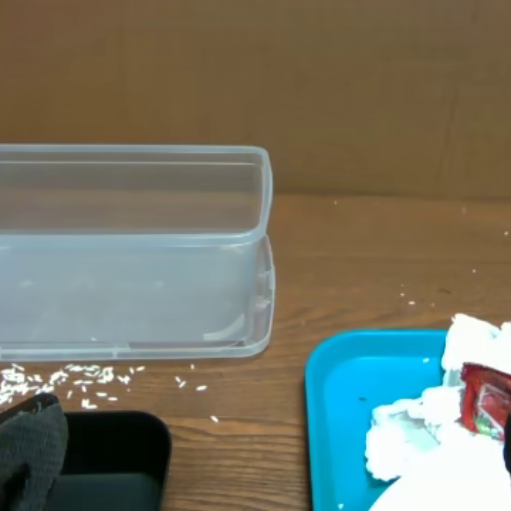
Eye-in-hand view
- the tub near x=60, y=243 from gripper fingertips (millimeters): 258
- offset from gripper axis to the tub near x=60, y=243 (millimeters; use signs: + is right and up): -150, -52
